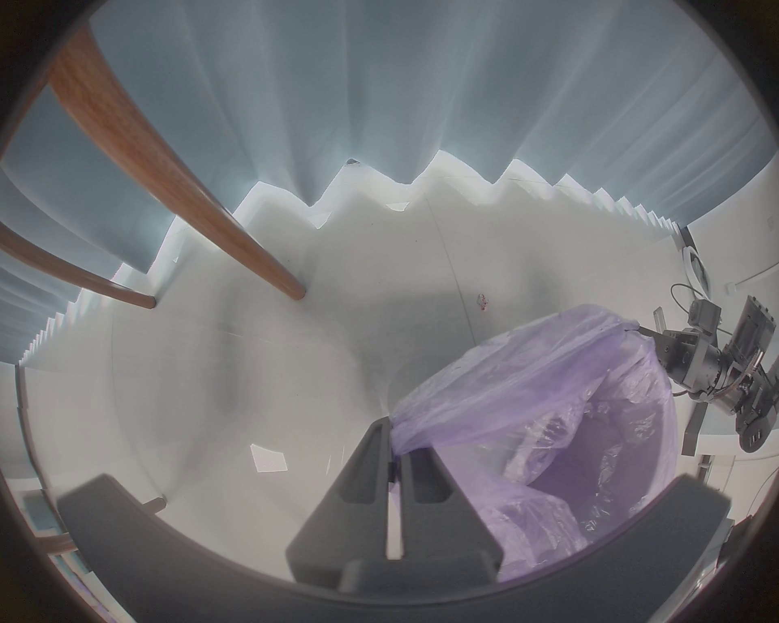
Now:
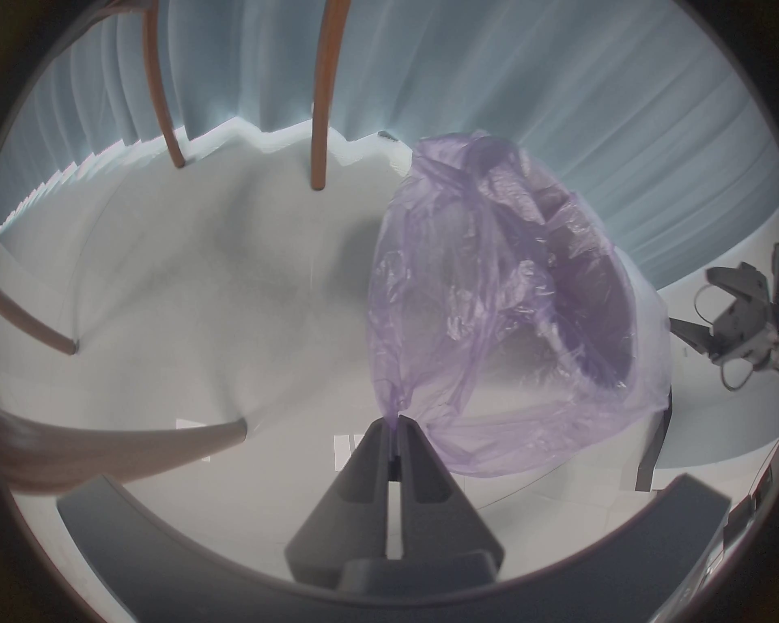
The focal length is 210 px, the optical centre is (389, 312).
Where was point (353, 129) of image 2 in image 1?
[309, 189]
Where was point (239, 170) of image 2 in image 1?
[209, 295]
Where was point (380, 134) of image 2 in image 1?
[348, 164]
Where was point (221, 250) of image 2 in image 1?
[240, 409]
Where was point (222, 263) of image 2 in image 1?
[248, 422]
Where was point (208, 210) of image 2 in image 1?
[205, 362]
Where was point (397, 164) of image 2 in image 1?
[381, 197]
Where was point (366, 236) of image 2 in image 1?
[374, 345]
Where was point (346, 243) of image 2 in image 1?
[357, 365]
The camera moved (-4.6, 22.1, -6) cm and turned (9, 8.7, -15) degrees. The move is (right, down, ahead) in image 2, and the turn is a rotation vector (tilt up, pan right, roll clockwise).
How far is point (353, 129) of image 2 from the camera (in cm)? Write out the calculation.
In image 1: (309, 189)
Lens distortion: too large to triangulate
Estimated depth ≈ 36.9 cm
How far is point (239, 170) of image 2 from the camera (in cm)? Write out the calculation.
In image 1: (209, 295)
Lens distortion: too large to triangulate
Estimated depth ≈ 32.6 cm
